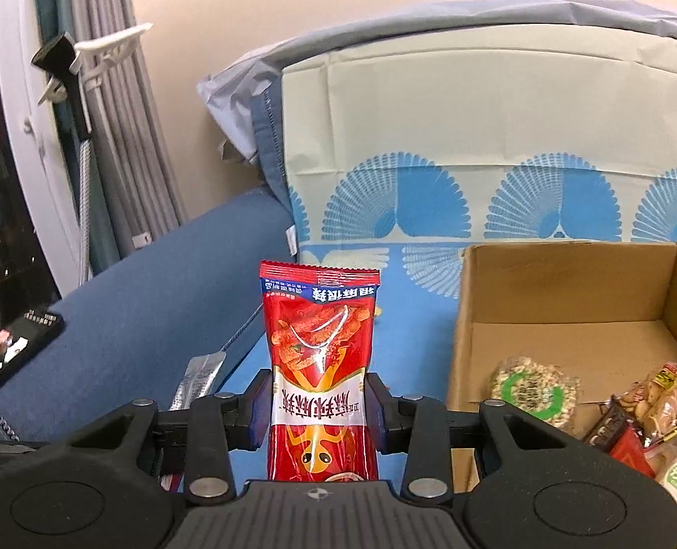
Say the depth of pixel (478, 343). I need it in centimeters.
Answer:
39.9 centimeters
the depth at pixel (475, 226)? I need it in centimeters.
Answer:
62.8 centimeters
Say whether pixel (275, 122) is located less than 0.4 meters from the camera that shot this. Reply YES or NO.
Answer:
NO
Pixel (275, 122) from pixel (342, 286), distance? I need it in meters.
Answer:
0.622 meters
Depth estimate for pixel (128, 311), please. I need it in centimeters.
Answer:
35.3 centimeters
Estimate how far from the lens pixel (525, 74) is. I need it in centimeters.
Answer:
53.3 centimeters
